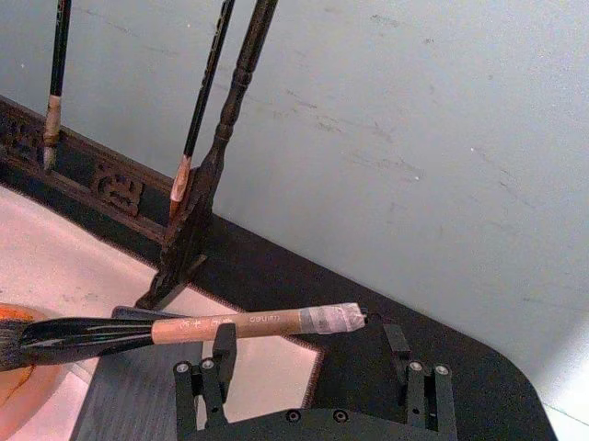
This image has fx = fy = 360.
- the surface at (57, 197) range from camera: 15in
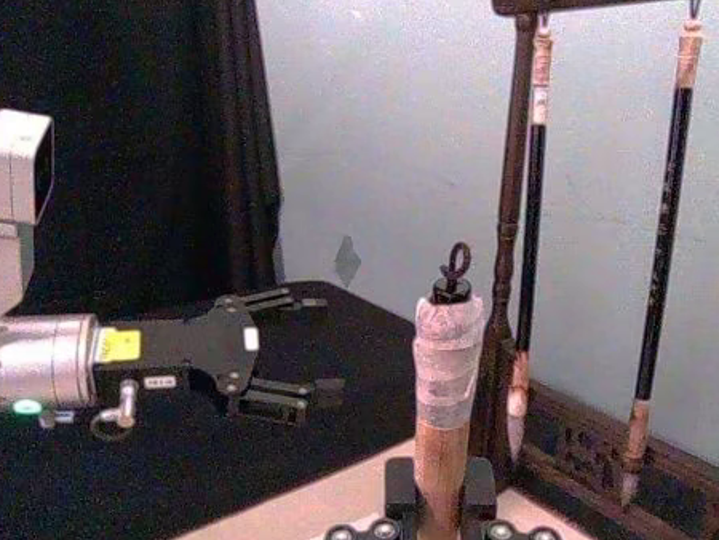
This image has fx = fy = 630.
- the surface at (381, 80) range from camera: 30in
